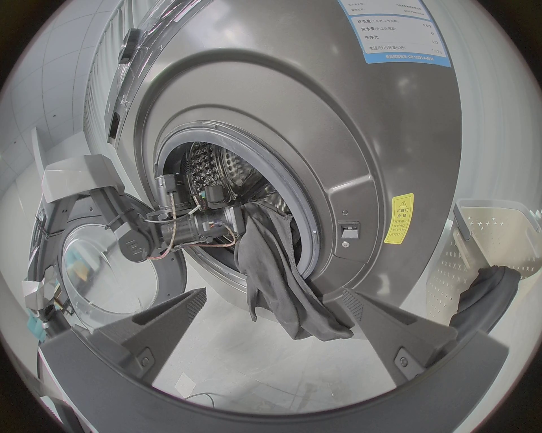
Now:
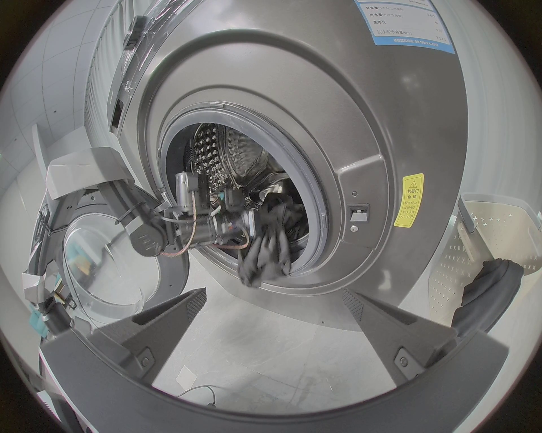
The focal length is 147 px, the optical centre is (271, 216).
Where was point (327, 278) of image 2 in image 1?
[322, 289]
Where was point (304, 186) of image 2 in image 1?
[295, 205]
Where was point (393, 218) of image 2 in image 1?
[383, 235]
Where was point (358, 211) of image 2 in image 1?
[349, 229]
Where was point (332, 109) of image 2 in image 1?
[321, 131]
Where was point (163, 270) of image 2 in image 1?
[161, 279]
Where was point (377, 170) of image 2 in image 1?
[367, 190]
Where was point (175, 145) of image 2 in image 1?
[171, 160]
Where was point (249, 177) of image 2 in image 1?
[245, 187]
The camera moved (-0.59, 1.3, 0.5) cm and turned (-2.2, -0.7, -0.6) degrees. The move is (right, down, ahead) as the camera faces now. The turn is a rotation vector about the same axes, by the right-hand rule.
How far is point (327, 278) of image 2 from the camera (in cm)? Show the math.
Match in image 1: (322, 289)
Lens distortion: too large to triangulate
Estimated depth ≈ 23.2 cm
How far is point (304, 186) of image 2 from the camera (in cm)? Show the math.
Match in image 1: (295, 205)
Lens distortion: small
Without the rotation = (295, 205) rotated by (2.2, 0.7, 0.6) degrees = (297, 200)
Disparity in y = 200 − 186 = 14 px
Pixels from centre = 200 − 216 = -16 px
Depth = (focal length × move down − pixels from centre × move ahead) / disparity = (147 × 1.3 − (-16) × 0.5) / 14 = (191.1 − (-8)) / 14 = 199.1 / 14 = 14.2 cm
